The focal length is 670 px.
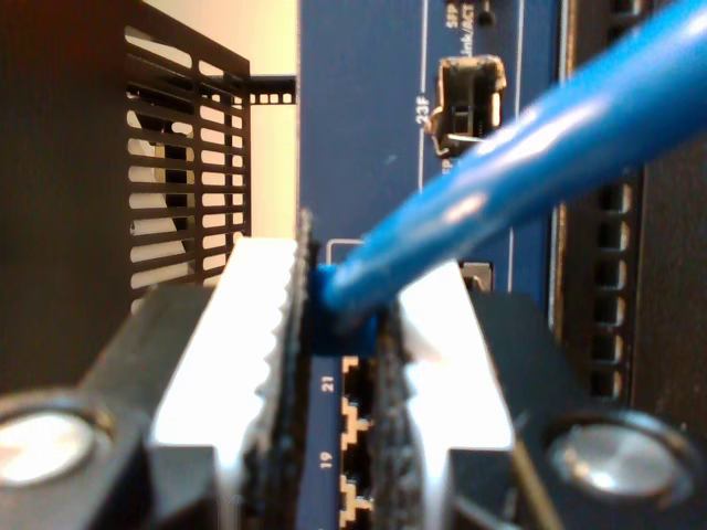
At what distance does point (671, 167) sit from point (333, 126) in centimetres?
5.3

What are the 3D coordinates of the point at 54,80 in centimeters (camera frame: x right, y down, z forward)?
(-12.7, -7.5, 28.0)

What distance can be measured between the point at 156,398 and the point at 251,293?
2.4cm

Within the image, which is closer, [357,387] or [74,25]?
[357,387]

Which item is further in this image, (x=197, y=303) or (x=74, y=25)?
(x=74, y=25)

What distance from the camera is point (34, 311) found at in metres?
0.278

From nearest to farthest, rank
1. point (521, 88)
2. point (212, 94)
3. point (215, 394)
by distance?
point (215, 394) → point (521, 88) → point (212, 94)

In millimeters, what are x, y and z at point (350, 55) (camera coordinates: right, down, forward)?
(-2, -34, 112)

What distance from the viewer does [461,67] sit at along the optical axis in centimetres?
10.8

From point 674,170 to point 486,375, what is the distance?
0.044 m

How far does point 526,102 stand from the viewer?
0.354ft

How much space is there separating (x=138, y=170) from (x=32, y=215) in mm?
80

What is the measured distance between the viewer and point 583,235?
0.322ft

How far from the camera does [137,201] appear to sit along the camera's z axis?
347 millimetres

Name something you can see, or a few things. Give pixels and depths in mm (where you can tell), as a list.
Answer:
- cable (529,155)
- plug (330,321)
- switch (365,120): 113 mm

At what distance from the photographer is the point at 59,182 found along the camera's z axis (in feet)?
0.941

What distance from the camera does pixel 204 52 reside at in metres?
0.419

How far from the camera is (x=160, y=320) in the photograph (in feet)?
0.275
